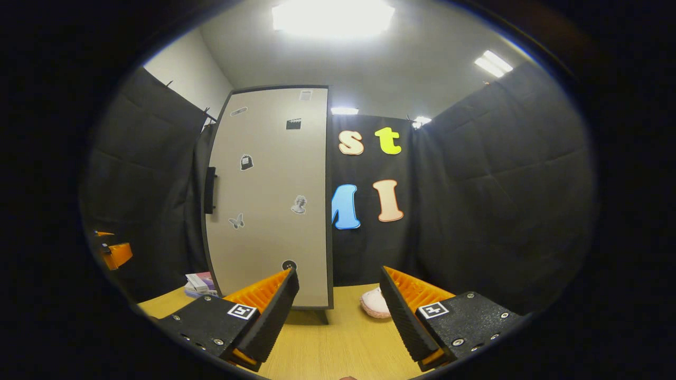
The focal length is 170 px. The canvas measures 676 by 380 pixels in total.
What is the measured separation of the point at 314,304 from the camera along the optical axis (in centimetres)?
40.4

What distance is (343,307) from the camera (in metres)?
0.54

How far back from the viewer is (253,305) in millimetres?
81

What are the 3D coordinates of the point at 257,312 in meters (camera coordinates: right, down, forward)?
(-0.050, 0.082, 0.069)

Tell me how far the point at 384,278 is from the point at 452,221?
691mm

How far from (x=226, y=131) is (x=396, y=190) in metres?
1.01

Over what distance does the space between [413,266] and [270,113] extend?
106.6 centimetres

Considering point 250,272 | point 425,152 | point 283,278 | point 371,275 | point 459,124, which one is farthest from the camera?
point 371,275

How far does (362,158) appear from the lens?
46.97 inches

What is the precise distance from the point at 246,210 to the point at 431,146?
0.94 metres

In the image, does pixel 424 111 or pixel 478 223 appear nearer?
pixel 478 223

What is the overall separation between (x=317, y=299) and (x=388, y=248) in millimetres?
758

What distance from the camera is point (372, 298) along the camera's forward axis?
54.9 cm

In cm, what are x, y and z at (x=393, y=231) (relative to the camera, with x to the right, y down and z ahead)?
(36.0, 28.5, 106.3)

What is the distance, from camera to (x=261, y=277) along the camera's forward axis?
15.40 inches

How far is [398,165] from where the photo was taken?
1.10 m

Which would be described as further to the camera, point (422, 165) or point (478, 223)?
point (422, 165)

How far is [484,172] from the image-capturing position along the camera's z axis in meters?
0.49

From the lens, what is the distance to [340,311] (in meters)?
0.51

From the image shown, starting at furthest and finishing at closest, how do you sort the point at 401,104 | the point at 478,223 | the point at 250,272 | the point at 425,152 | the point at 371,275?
the point at 401,104 > the point at 371,275 > the point at 425,152 > the point at 478,223 > the point at 250,272

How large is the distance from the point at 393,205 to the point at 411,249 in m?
0.35

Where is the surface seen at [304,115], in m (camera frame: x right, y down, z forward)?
(-0.103, -0.265, 0.450)
